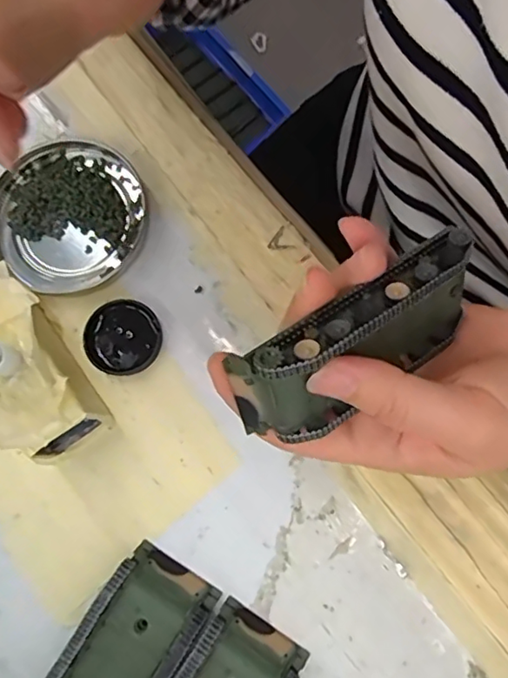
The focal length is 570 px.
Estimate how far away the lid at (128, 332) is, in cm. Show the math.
Opposite edges: (82, 338), (163, 338)
Real size ≈ 3.9 cm
Size in the image = 163 − 82 = 81 px
Depth = focal length × real size ÷ size in the image = 570 × 3.9 ÷ 81 = 27.4 cm
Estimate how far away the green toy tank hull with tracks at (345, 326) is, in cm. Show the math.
Opposite edges: (233, 398), (469, 262)
Real size ≈ 9.5 cm
Size in the image = √((469 − 233)² + (398 − 262)²) = 272 px
Depth = focal length × real size ÷ size in the image = 570 × 9.5 ÷ 272 = 19.9 cm
